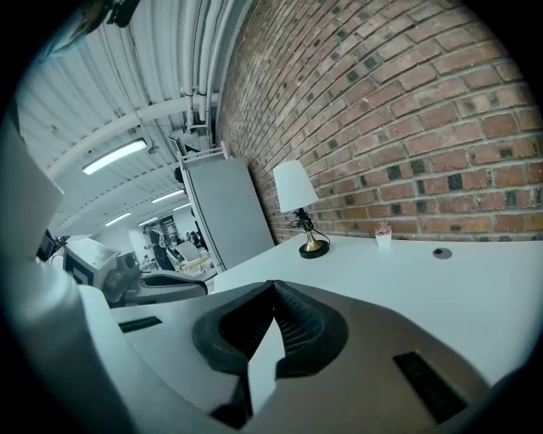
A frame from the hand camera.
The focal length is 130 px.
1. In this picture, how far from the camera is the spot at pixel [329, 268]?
Close to 38.9 centimeters.
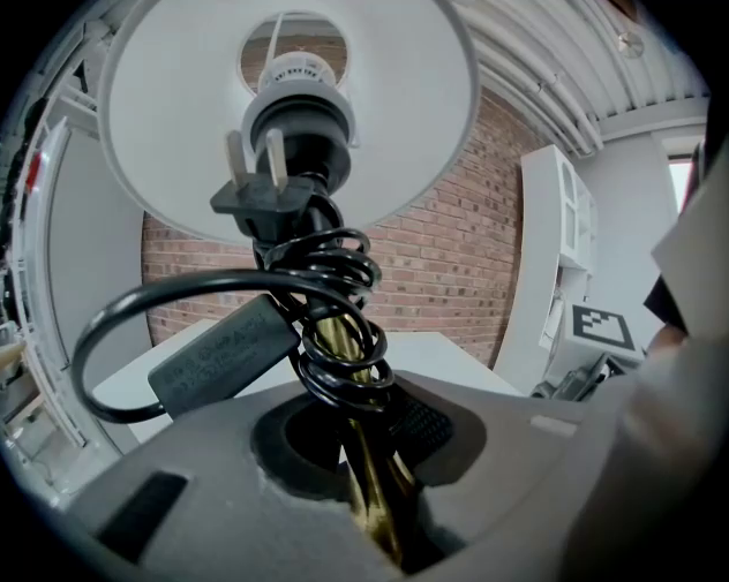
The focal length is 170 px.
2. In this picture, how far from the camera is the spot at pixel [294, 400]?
Close to 7.0 centimeters.
